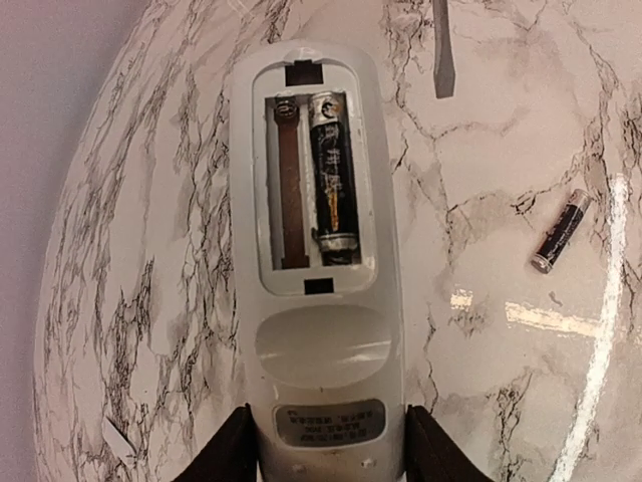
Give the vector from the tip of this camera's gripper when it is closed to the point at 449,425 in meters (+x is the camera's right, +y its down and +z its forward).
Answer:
(0.056, 0.030, 0.044)

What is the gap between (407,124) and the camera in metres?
0.176

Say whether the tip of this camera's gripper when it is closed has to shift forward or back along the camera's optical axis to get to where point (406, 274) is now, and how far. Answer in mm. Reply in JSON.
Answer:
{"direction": "forward", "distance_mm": 68}

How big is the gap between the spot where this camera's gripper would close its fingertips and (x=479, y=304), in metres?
0.089

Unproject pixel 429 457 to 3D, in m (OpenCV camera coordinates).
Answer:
(0.024, 0.049, 0.067)

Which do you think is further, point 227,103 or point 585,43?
point 227,103

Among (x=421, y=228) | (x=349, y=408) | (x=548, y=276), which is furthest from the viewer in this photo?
(x=421, y=228)

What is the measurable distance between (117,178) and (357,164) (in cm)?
33.5

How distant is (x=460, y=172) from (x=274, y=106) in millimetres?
110

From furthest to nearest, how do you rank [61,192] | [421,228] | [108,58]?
[108,58] > [61,192] > [421,228]

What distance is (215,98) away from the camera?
260 millimetres

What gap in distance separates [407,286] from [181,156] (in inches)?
8.51

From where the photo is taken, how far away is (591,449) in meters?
0.103

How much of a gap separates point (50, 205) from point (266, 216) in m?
0.550

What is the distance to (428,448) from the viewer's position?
6.8 cm

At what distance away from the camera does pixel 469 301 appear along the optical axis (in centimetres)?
14.5

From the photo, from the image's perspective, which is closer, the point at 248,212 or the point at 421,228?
the point at 248,212

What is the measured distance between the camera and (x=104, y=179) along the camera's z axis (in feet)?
1.091

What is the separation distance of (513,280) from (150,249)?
0.262 m

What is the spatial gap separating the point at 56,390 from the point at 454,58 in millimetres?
552

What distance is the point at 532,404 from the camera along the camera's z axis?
4.80 inches

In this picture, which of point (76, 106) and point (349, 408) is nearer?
point (349, 408)

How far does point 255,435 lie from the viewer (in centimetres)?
8.6

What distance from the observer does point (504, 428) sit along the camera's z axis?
0.125m

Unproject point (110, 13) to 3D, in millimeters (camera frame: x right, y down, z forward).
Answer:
(-384, -416, 417)

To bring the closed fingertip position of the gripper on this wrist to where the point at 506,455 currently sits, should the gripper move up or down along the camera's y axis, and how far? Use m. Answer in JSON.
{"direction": "down", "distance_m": 0.042}

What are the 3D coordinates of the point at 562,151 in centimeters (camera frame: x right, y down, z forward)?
(11.7, -4.8, 13.6)
